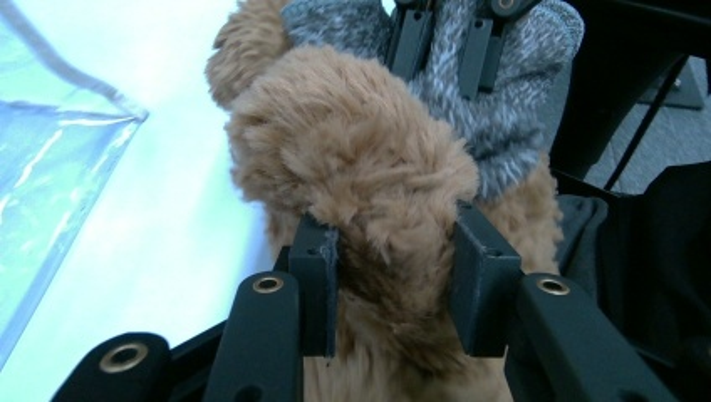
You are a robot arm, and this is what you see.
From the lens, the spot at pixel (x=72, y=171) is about 26.7 cm away.
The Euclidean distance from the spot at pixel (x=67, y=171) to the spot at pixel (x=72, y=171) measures 0.4 cm.
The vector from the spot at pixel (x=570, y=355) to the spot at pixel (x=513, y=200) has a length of 6.8 cm.
